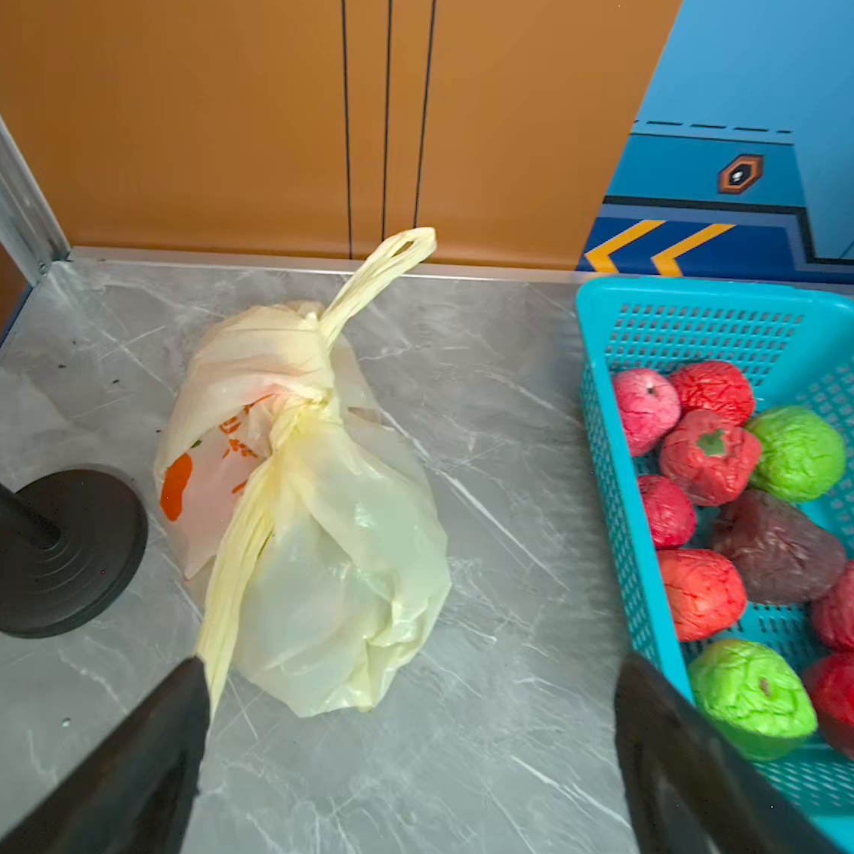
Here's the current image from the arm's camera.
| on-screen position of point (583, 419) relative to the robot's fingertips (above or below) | above |
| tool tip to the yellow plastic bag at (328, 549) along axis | 6.1 in |
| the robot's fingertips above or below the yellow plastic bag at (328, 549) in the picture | below |
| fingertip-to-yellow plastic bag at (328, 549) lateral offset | 2.0 in left |
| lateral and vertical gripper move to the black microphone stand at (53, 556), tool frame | 10.1 in left, 6.6 in down |
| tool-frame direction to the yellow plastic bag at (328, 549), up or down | down |
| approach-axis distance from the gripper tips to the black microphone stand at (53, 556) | 8.2 in |
